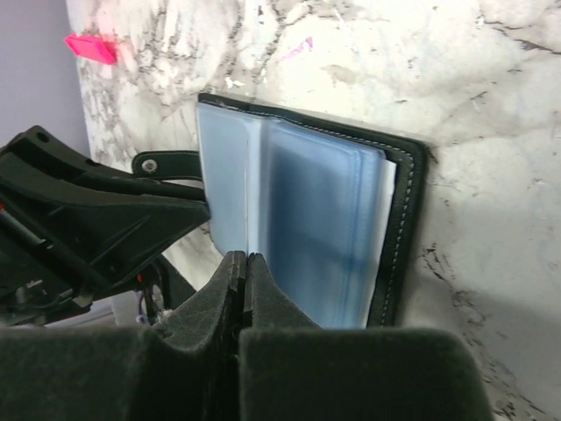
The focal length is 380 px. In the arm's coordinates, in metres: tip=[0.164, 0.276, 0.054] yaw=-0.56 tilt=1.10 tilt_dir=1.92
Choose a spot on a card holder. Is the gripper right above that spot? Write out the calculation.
Card holder: at (315, 180)
Going straight down, the gripper lands at: (315, 243)
Error right in the image ~ 0.001 m
Error up in the image ~ 0.028 m
Image right, in the arm's axes = (cos(yaw), sin(yaw)) = (cos(-0.56), sin(-0.56)) = (0.847, -0.531)
Image up, in the arm's axes = (-sin(yaw), cos(yaw)) = (0.531, 0.847)
Move = error right * image right + error up * image up = 0.001 * (0.847, -0.531) + 0.028 * (0.531, 0.847) = (0.016, 0.023) m
Goal = tip + move = (0.164, 0.276) + (0.016, 0.023) = (0.180, 0.299) m
Length of the move = sqrt(0.016**2 + 0.023**2) = 0.028 m
Lined up (within 0.02 m)? 0.028 >= 0.02, so no
